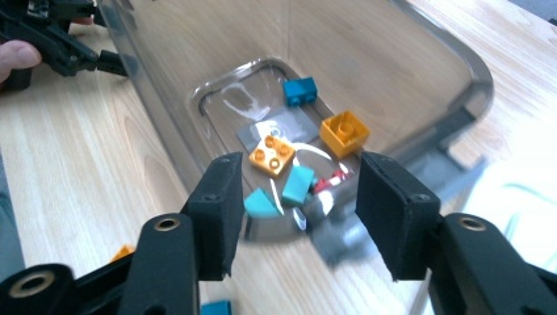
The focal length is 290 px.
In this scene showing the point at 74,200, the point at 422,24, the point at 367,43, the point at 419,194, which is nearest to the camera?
the point at 419,194

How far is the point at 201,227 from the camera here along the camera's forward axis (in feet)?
0.238

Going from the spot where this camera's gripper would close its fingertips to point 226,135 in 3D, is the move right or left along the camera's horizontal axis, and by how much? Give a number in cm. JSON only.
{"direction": "left", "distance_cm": 6.0}

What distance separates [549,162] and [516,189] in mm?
53

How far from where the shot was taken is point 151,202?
0.851 ft

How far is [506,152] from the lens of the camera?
26.3 centimetres

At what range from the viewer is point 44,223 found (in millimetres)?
256

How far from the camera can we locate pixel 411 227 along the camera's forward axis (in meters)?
0.071

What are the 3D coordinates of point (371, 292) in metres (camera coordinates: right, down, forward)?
(0.071, 0.102, 0.215)

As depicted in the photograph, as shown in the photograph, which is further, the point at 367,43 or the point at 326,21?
the point at 326,21

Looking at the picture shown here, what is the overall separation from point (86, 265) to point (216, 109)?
0.183 metres

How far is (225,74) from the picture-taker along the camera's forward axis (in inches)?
12.84

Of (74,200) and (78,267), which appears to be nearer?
(78,267)

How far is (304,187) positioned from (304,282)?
0.075m

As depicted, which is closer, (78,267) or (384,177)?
(384,177)

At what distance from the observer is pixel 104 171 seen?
0.910ft

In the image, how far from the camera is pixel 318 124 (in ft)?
0.938

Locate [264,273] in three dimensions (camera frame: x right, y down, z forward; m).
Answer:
(-0.010, 0.092, 0.226)

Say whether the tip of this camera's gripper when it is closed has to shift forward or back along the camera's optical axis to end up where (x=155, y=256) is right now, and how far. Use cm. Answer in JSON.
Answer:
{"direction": "back", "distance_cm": 5.5}

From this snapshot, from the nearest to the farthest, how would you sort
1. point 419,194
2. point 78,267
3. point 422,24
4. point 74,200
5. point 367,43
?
point 419,194 < point 422,24 < point 367,43 < point 78,267 < point 74,200

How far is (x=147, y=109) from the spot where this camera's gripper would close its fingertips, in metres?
0.087

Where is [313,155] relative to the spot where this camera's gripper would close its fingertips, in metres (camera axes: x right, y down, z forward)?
(0.025, -0.008, 0.158)

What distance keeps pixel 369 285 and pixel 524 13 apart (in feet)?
1.254

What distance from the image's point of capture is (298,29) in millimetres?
280

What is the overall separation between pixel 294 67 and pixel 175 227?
11.26 inches

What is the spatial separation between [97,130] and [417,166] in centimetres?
30.7

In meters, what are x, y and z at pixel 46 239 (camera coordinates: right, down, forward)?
(-0.203, 0.072, 0.249)
